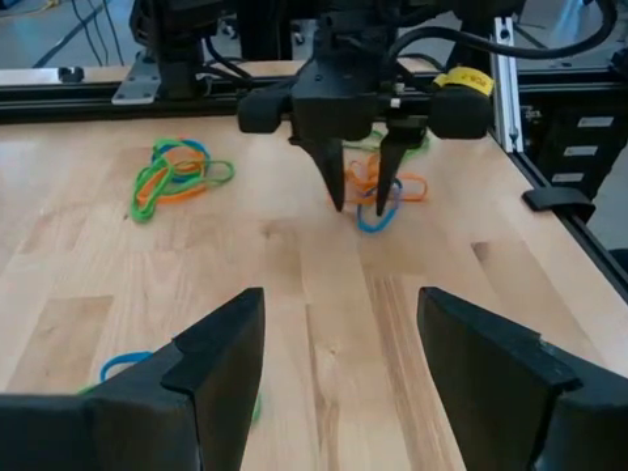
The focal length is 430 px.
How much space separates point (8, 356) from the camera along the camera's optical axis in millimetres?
266

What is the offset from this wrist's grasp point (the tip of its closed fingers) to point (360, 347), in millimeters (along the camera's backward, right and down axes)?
(-168, 23, 53)

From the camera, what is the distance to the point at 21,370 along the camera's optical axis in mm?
259

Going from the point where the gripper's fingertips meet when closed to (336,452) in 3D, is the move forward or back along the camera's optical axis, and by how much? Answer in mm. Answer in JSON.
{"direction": "forward", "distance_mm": 117}

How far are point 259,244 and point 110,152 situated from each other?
0.746 ft

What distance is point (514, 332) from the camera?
7.9 centimetres

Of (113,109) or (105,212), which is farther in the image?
(113,109)

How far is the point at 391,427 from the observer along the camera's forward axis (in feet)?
0.78

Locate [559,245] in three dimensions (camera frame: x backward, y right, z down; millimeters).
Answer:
(-354, 203, 8)

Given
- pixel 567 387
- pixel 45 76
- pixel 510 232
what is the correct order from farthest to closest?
1. pixel 45 76
2. pixel 510 232
3. pixel 567 387

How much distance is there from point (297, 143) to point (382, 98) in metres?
0.08

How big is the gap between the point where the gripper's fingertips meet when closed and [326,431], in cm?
15.4

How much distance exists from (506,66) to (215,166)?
1.109 ft

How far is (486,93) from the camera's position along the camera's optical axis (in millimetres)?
304

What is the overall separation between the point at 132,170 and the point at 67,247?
0.12 metres

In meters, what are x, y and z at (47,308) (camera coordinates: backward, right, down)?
(-0.296, -0.191, 0.052)

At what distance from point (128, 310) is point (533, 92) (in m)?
0.53

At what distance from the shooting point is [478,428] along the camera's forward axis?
0.260ft

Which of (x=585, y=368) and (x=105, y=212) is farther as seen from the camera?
(x=105, y=212)

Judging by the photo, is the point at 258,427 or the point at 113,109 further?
the point at 113,109

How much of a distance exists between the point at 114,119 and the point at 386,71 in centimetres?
37.3

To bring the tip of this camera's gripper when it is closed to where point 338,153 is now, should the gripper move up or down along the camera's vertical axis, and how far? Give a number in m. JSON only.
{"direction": "up", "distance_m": 0.088}

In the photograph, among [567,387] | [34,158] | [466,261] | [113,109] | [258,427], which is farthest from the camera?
[113,109]

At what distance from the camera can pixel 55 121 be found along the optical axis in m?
0.50

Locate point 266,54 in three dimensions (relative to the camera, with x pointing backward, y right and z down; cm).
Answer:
(-82.7, -9.4, -35.4)

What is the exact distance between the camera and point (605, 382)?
61 millimetres

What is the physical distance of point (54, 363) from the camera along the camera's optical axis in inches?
10.39
